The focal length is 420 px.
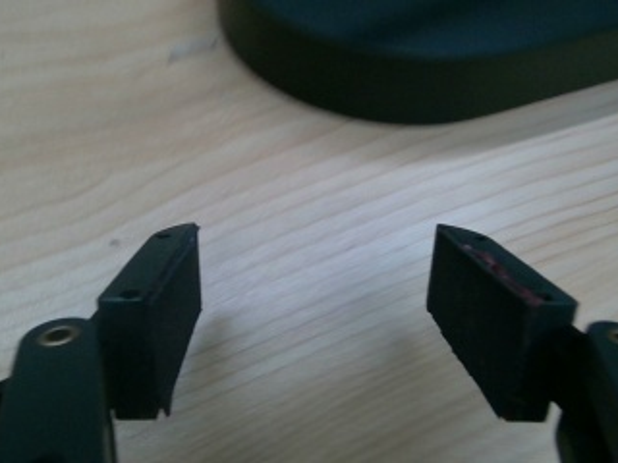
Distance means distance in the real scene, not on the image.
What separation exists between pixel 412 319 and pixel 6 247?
0.397 feet

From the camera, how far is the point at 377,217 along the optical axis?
135mm

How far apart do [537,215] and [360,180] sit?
5.7 cm

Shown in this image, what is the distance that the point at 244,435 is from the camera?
0.327 ft

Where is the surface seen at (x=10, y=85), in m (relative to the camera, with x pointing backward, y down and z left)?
(-0.153, -0.057, 0.116)

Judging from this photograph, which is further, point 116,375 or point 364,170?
point 364,170

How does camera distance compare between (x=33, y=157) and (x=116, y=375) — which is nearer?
(x=116, y=375)

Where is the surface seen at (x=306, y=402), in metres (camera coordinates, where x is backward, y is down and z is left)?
(-0.105, 0.043, 0.001)

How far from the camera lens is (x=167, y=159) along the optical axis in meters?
0.14

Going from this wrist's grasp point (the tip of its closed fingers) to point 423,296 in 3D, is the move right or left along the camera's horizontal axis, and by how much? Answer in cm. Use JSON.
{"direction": "right", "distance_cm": 3.2}

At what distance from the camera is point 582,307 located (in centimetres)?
12.4

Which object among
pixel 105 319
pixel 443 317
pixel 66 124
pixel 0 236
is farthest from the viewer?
pixel 66 124

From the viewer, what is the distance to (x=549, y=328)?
6.9 centimetres

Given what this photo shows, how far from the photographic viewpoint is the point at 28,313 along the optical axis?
0.11 meters

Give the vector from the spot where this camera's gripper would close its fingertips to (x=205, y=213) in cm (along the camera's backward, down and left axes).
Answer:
(-1.7, -1.3, 3.3)

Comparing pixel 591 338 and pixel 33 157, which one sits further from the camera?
pixel 33 157

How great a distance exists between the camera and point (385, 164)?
14.6 cm

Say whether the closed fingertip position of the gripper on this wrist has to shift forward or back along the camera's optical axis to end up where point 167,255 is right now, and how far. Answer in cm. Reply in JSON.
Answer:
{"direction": "back", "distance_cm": 3.5}

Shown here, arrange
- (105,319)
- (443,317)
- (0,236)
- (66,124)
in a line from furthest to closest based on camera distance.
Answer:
1. (66,124)
2. (0,236)
3. (443,317)
4. (105,319)

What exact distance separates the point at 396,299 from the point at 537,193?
64mm

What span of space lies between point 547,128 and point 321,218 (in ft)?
0.31

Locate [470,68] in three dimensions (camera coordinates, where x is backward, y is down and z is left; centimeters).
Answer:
(-13.4, -5.1, -5.0)

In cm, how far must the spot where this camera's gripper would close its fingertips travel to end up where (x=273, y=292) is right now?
1.5

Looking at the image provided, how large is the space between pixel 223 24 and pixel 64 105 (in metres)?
0.07

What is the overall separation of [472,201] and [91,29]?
16.9 cm

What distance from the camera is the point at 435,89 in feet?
0.46

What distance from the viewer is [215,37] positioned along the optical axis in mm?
175
